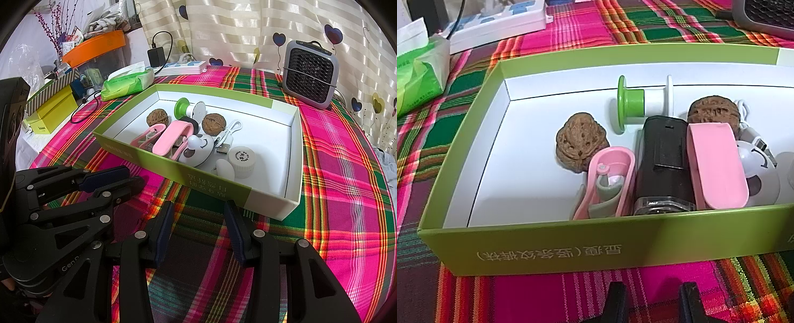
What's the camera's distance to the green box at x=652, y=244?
approx. 117 mm
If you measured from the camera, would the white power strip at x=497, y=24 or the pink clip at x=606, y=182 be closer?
the pink clip
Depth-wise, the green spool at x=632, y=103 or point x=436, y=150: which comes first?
the green spool at x=632, y=103
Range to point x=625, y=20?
approx. 371 mm
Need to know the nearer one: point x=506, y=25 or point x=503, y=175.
point x=503, y=175
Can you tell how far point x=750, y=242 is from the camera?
approx. 119 mm
